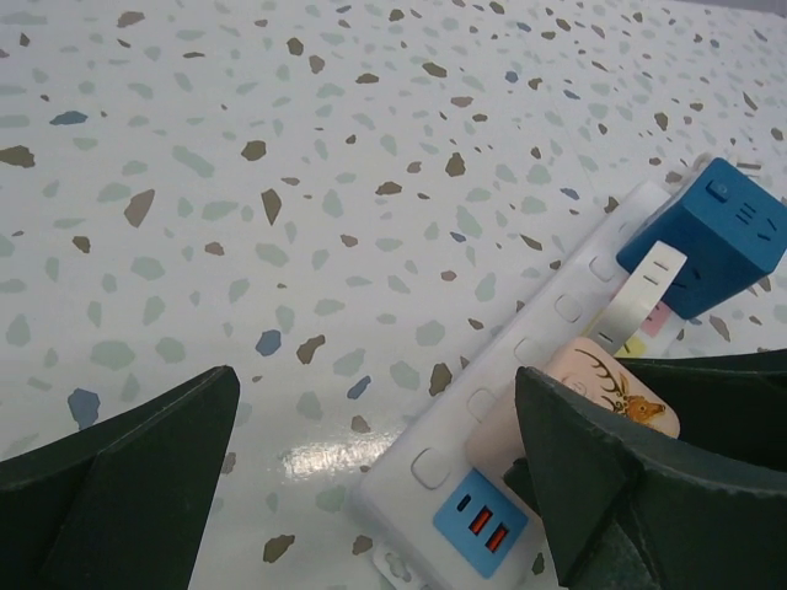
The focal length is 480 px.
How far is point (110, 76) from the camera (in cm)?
31.1
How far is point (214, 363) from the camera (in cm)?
24.3
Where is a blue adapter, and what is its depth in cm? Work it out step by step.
Pixel: (707, 240)
Endpoints: (670, 203), (751, 284)
Size in pixels = √((751 - 670)² + (284 - 203)²) = 115 px
Physical size ≈ 5.9 cm
Depth = focal length · physical size / size in pixels = 480 · 5.9 / 115 = 24.6 cm
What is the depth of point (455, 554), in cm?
20.1
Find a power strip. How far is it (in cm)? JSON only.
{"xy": [517, 357], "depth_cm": 25.9}
